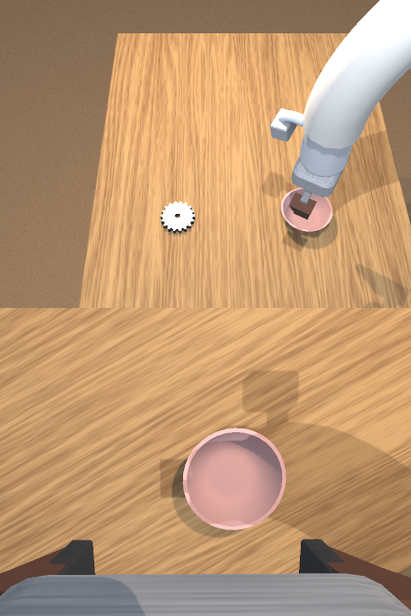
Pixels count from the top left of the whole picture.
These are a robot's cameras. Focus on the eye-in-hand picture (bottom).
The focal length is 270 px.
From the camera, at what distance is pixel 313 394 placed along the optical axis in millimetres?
237

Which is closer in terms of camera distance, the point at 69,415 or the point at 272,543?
the point at 69,415

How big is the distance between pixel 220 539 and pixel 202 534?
0.67 inches

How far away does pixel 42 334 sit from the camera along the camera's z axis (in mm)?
213

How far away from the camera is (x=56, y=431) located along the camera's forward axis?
224 mm

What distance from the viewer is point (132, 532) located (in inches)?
9.52

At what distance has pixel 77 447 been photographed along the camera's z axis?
8.94 inches

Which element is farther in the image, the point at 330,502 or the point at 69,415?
the point at 330,502

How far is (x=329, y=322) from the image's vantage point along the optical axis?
0.229 metres

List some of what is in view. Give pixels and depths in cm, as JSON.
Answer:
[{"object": "bowl", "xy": [235, 479], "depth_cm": 23.8}]

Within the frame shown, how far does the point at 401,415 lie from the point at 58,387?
292 millimetres

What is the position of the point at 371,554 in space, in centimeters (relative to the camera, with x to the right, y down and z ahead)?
(15.9, 8.9, 26.4)

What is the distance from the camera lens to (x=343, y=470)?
0.249m

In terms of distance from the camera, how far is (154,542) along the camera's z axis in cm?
24.5

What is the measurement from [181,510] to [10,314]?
0.204 meters

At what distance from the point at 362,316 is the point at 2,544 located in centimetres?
36.1

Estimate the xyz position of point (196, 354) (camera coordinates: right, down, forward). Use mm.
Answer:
(-7, -87, 224)
